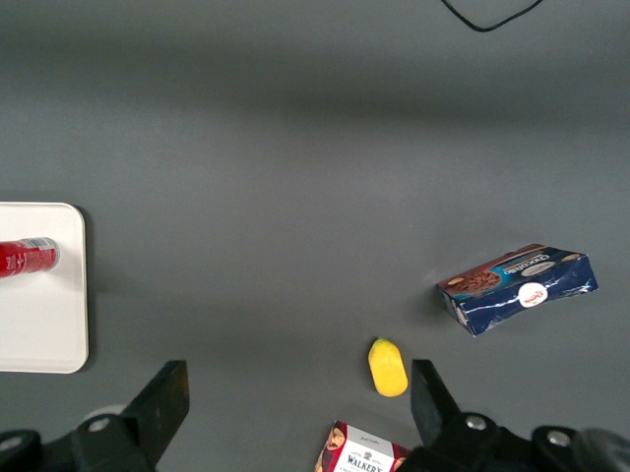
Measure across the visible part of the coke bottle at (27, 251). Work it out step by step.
Actual span: about 5.1 cm
Endpoints: (26, 238), (31, 273)
Span in pixels = sqrt((31 - 26)^2 + (273 - 238)^2) = 35 px
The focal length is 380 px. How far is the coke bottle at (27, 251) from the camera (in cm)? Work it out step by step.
Depth = focal length * actual span / span in pixels = 380 * 5.1 / 35 = 55.4 cm
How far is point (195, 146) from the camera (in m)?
0.56
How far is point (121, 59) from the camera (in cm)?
55.8
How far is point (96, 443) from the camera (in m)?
0.09
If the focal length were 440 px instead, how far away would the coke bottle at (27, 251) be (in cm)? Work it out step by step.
Depth = focal length * actual span / span in pixels = 440 * 5.1 / 35 = 64.1 cm
